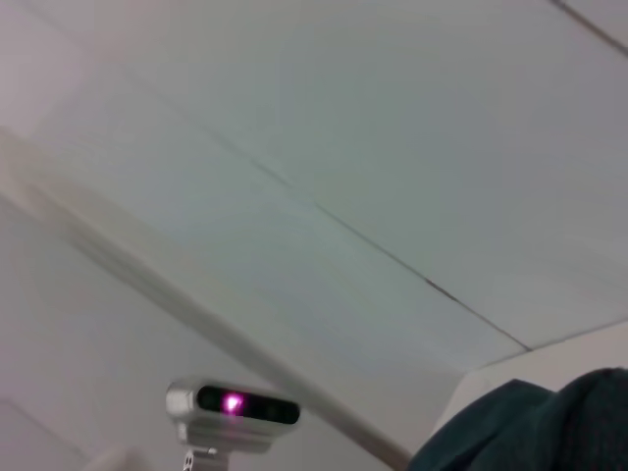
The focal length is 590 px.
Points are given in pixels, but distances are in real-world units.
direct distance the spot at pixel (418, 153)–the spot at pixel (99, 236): 1074 mm.
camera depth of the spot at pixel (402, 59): 464 mm.
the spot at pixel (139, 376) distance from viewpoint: 1381 mm.
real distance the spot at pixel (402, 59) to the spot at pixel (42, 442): 1276 mm.
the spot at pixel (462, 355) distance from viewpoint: 782 mm.
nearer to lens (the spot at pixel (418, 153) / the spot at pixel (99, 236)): The spot at pixel (418, 153).
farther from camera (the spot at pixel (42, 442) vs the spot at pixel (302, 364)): The spot at pixel (42, 442).
